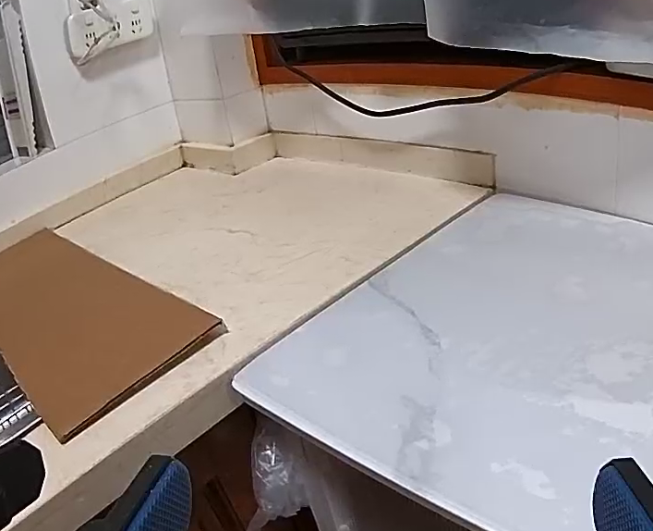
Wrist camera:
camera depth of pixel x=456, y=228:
57 centimetres
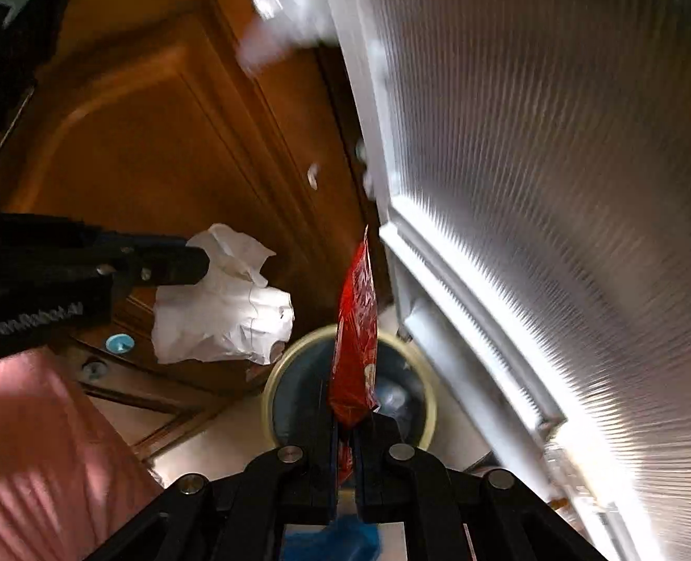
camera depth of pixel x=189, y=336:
13 centimetres
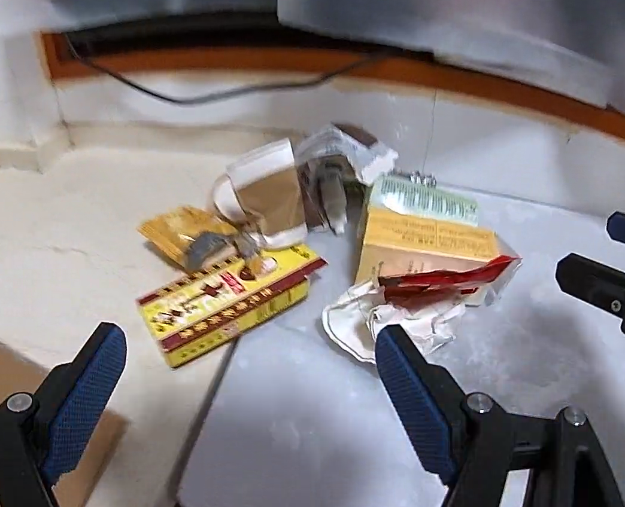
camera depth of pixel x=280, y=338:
27 centimetres
